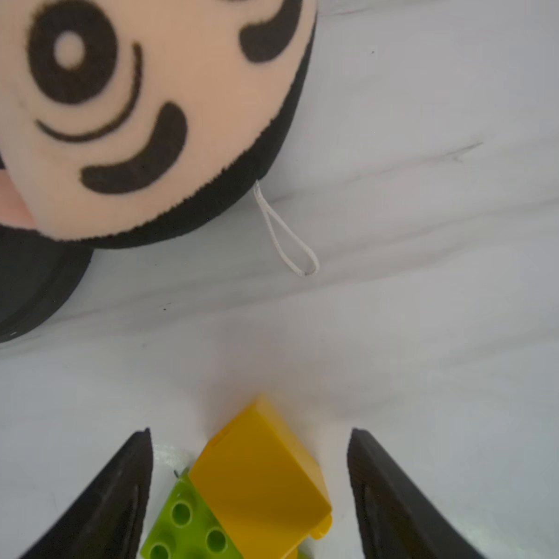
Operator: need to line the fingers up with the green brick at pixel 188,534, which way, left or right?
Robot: Left.
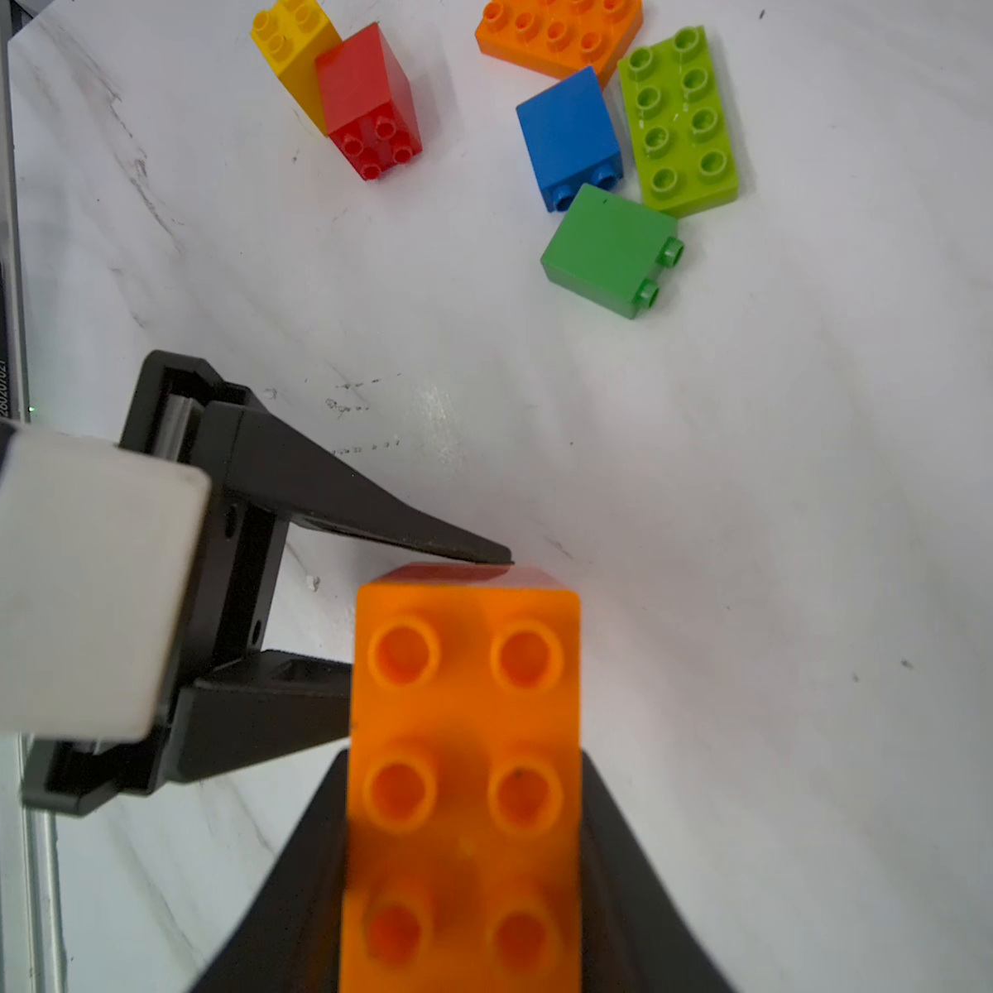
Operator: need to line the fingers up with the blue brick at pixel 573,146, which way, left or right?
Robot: Right.
